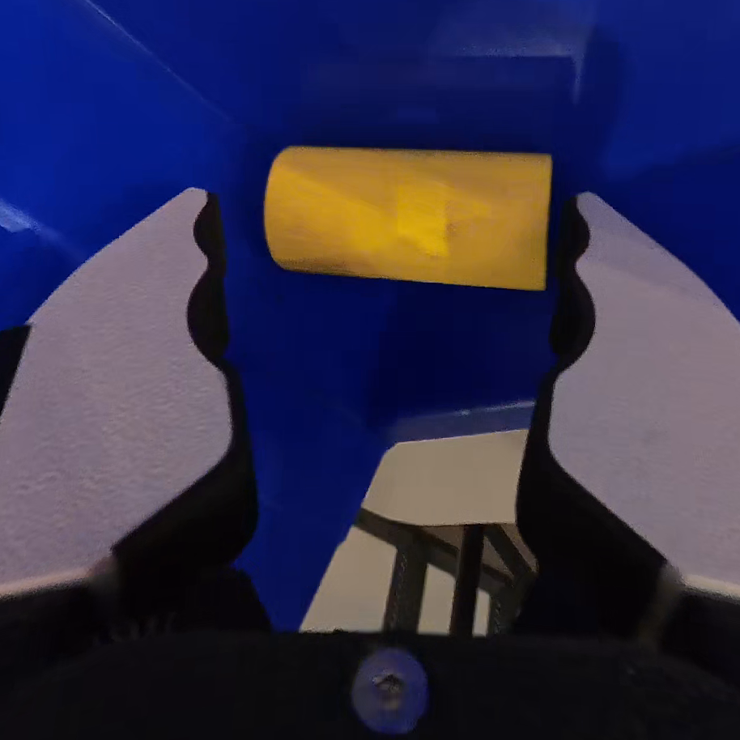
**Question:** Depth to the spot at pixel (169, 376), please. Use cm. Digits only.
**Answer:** 8.4

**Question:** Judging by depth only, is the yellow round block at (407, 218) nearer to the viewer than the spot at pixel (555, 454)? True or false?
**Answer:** false

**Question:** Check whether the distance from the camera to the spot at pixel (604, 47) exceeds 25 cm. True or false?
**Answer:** false

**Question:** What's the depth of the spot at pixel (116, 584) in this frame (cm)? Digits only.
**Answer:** 6.9

